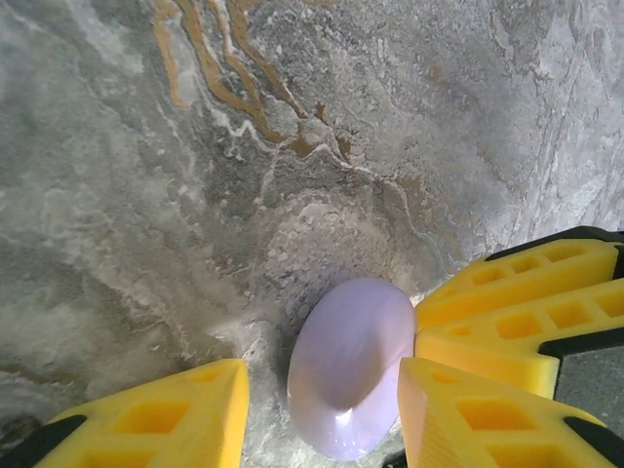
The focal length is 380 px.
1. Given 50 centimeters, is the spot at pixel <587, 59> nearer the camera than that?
Yep
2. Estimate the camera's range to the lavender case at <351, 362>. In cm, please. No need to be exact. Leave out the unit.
10
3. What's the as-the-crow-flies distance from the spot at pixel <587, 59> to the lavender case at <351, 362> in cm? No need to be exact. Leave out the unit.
26
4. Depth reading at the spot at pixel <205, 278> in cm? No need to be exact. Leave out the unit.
8
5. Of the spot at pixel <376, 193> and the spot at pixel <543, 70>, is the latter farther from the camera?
Yep
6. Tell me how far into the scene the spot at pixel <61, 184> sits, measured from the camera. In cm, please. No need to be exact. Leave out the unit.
6
